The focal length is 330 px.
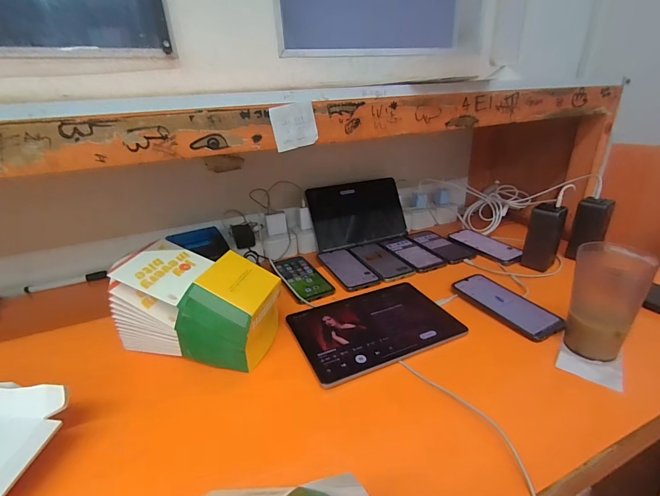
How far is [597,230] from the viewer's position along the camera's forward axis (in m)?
0.664

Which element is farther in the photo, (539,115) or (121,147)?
(539,115)

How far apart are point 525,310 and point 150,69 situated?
808 mm

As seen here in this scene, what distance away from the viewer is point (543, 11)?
1071 millimetres

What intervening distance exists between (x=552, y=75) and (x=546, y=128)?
0.497m

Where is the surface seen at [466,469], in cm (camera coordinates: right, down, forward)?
(14.0, 22.7, 33.9)

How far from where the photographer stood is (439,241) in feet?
2.632

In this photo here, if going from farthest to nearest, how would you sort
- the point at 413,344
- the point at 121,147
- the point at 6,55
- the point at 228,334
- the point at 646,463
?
the point at 646,463 → the point at 6,55 → the point at 413,344 → the point at 228,334 → the point at 121,147

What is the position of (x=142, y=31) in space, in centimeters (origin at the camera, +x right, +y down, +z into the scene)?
(-34.6, -39.9, 61.0)

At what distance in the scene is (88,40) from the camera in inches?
23.08

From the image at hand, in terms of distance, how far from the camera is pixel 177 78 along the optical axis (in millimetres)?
656

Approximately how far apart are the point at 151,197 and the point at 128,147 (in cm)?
44.4

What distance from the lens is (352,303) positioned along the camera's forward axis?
1.901ft

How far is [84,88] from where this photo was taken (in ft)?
2.028

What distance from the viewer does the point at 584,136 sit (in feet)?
2.327

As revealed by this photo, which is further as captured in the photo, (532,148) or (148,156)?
(532,148)

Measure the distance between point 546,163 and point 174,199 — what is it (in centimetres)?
90.9

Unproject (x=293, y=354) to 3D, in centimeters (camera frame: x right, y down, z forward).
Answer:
(-5.3, 15.5, 47.9)

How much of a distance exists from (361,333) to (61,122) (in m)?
0.456

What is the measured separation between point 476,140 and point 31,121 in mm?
996

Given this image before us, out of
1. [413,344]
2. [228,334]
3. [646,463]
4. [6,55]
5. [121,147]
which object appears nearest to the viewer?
[121,147]

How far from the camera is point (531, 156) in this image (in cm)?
84.2

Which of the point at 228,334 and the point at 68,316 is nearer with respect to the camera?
the point at 228,334
